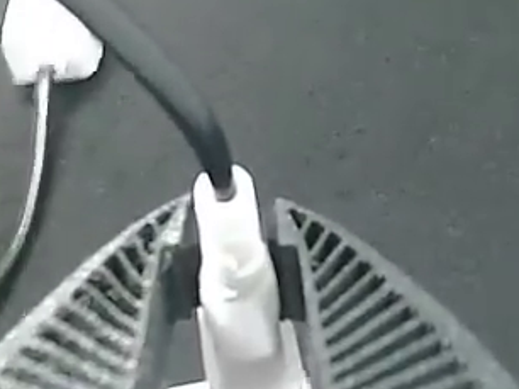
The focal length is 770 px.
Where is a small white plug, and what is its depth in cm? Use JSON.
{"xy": [43, 36], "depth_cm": 24.9}
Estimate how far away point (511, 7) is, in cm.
29.0
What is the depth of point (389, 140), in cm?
23.2
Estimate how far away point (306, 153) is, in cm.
22.9
